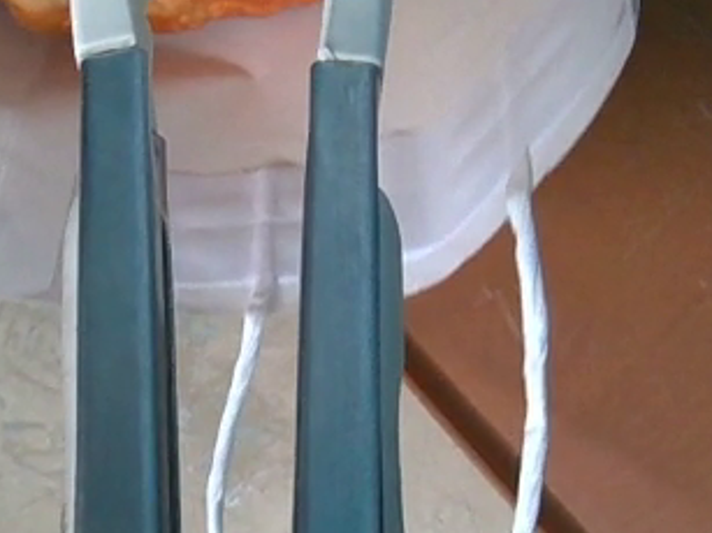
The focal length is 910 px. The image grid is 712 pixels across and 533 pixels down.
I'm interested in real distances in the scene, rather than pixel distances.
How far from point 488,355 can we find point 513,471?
0.04m

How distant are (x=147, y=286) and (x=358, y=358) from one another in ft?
0.07

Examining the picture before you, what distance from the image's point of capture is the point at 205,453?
0.34 metres

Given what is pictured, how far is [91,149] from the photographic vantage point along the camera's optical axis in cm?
8.8

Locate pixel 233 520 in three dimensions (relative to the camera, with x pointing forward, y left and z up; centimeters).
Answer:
(32.8, 4.5, -9.4)

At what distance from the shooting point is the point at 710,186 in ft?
0.93

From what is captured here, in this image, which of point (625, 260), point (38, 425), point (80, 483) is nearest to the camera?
point (80, 483)

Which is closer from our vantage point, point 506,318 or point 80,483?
point 80,483

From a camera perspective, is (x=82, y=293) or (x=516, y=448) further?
(x=516, y=448)

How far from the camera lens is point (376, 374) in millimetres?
85

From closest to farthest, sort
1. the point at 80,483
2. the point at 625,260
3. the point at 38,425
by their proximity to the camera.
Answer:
the point at 80,483
the point at 625,260
the point at 38,425

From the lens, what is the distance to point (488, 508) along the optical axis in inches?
11.57

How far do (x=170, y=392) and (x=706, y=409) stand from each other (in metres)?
0.23

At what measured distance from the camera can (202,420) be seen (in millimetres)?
339

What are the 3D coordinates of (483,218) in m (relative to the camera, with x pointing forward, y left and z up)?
(0.196, -0.026, 0.009)

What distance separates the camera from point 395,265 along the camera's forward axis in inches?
3.65

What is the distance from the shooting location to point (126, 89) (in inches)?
3.60

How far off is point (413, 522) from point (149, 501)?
237 mm

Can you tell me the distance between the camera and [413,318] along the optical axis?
1.019ft

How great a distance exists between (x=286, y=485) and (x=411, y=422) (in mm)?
52

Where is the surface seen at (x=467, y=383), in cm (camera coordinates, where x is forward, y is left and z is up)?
(30.0, -3.5, -3.8)

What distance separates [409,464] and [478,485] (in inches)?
0.95
